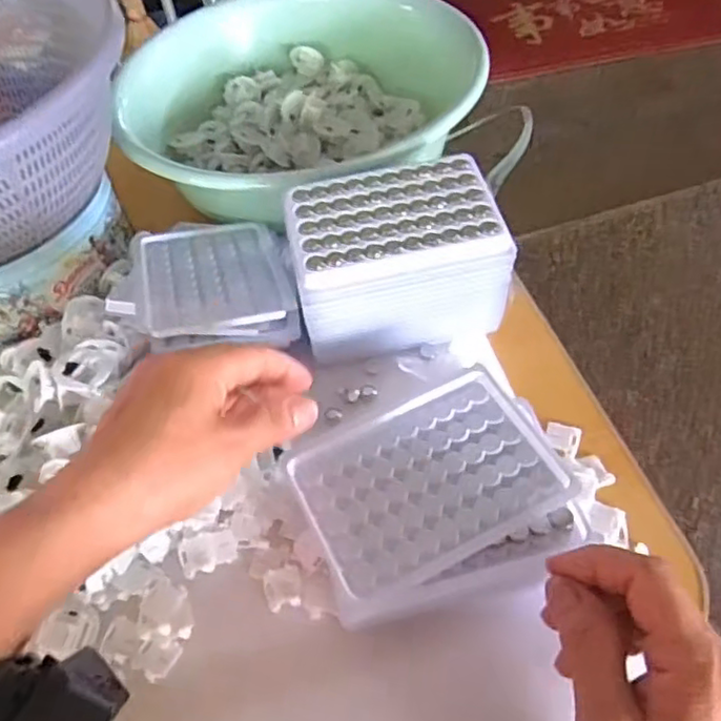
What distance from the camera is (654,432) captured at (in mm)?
1219

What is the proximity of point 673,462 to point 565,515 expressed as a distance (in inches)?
38.12

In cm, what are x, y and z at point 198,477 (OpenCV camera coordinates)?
(-6.8, 4.9, 27.8)

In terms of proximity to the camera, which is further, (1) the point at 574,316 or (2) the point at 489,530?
(1) the point at 574,316

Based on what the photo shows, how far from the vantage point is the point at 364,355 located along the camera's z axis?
0.455 meters

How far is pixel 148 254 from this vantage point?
0.478 metres

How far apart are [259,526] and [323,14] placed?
1.528 feet

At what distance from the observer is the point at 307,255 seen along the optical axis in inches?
15.43

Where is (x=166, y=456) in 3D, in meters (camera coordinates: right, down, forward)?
(-0.077, 0.038, 0.267)

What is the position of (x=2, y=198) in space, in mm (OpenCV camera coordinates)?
(-214, -97, 400)

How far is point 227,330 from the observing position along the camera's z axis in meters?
0.420

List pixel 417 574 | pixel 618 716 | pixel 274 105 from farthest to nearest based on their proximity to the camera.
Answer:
1. pixel 274 105
2. pixel 417 574
3. pixel 618 716

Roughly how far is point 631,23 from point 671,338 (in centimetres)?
130.5

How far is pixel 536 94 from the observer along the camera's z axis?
6.280 feet

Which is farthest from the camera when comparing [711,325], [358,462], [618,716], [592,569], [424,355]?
[711,325]

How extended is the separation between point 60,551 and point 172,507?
0.143ft

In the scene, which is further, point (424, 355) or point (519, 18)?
point (519, 18)

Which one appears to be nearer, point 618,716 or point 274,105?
point 618,716

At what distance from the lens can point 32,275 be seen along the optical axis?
1.556 feet

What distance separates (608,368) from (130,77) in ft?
3.478

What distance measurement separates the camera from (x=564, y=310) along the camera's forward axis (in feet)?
4.722

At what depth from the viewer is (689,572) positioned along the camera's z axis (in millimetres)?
357

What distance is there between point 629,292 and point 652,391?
0.266 metres
